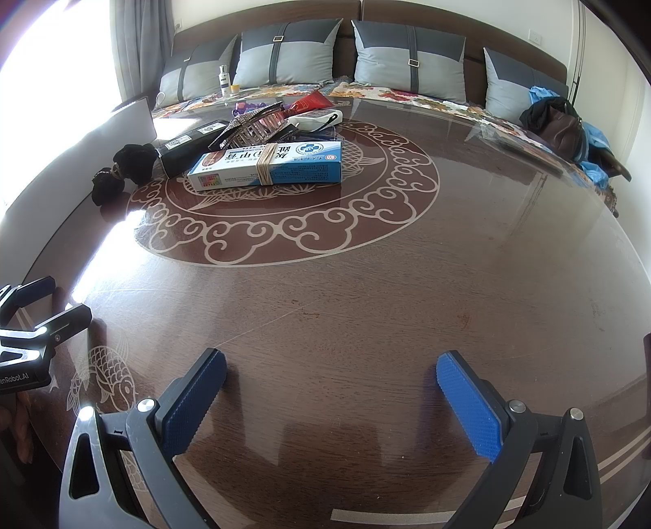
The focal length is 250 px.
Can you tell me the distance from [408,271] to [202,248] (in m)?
0.142

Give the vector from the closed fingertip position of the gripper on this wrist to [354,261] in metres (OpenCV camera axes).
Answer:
(0.014, -0.047, 0.025)

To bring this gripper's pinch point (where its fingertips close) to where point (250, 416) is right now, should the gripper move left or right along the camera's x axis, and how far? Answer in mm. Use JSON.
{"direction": "left", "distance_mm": 37}

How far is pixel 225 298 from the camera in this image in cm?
13.8

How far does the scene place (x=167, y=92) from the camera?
99.9cm

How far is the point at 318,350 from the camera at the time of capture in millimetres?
120

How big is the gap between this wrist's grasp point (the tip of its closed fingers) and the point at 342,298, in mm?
28

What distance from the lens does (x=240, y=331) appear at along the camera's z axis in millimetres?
125

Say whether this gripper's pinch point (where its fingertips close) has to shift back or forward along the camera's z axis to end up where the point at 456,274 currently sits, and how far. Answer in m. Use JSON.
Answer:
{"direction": "forward", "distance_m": 0.019}

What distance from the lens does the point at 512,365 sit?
0.357ft

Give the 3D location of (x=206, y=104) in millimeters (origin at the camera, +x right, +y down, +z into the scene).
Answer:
(-566, -800, 839)

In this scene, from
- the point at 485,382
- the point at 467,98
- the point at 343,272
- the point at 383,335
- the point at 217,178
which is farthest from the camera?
the point at 467,98

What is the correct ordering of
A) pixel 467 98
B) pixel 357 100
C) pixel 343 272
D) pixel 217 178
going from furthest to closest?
1. pixel 467 98
2. pixel 357 100
3. pixel 217 178
4. pixel 343 272

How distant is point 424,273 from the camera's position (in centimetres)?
14.9

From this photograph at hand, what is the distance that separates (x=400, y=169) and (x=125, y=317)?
27.3 cm

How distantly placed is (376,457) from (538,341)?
12.4 cm

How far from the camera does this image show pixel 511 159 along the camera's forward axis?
295 mm

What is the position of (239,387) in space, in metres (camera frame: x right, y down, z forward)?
(-0.043, 0.052, 0.107)

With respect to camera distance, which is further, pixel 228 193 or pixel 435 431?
pixel 228 193

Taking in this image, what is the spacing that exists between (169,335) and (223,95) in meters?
1.261

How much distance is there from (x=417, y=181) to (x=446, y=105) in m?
0.964

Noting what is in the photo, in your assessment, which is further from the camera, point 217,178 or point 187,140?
point 187,140

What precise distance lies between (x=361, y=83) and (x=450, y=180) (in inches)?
43.32

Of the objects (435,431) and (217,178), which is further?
(217,178)

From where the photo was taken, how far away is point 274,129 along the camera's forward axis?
23.1 cm

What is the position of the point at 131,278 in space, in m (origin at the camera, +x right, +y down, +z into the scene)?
(-0.150, -0.001, 0.147)

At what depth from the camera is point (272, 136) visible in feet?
0.775
